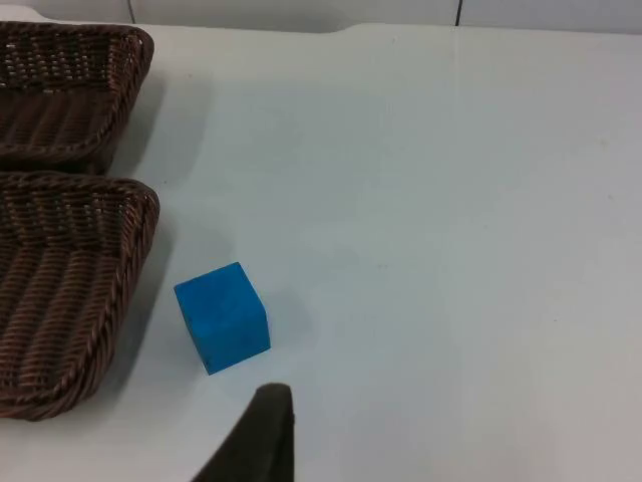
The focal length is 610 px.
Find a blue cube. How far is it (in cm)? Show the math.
Pixel: (224, 311)
Endpoints: (207, 273), (242, 359)
Span in the image = sqrt((242 - 207)^2 + (359 - 273)^2) = 93 px
Real span ≈ 6.7 cm
Distance = focal length * real span / span in the image = 610 * 6.7 / 93 = 43.9 cm
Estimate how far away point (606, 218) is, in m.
0.527
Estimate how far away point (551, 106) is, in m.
0.628
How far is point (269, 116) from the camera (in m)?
0.622
